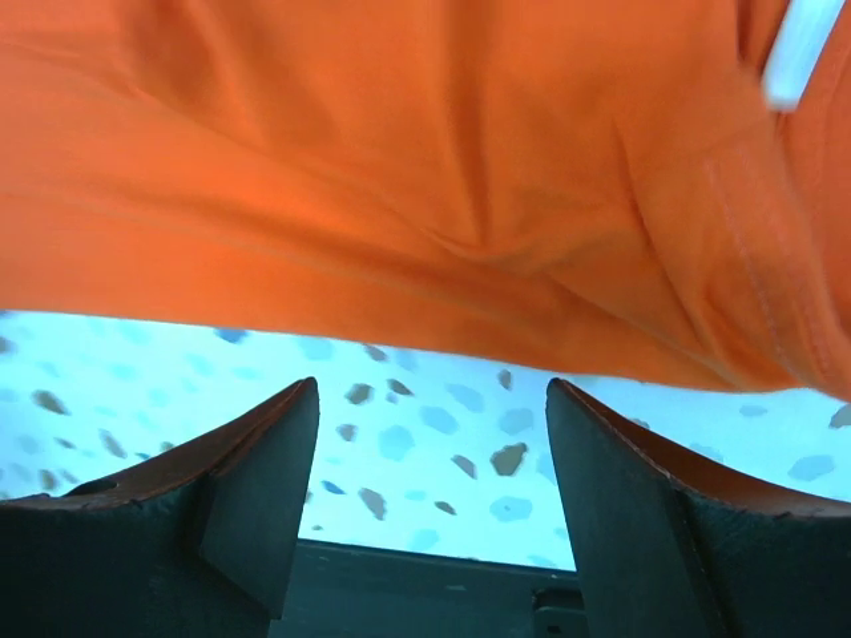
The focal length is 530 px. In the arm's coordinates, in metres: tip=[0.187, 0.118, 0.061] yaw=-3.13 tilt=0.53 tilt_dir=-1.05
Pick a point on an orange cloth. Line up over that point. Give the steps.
Orange cloth: at (565, 186)
Spot straight below the gripper: (468, 325)
Offset right in the image ≈ 0.031 m
Offset up in the image ≈ 0.052 m
Image right, in the arm's axes = (cos(yaw), sin(yaw)) = (cos(-3.13), sin(-3.13)) = (-1.000, -0.012)
Image up, in the arm's axes = (-sin(yaw), cos(yaw)) = (0.012, -1.000)
Move = offset right × image right + offset up × image up = 0.031 × (-1.000, -0.012) + 0.052 × (0.012, -1.000) = (-0.030, -0.052) m
New position = tip + move = (0.187, 0.118) + (-0.030, -0.052) = (0.157, 0.066) m
Length of the move = √((-0.030)² + (-0.052)²) = 0.060 m
Already lined up (within 0.02 m)? 0.060 ≥ 0.02, so no
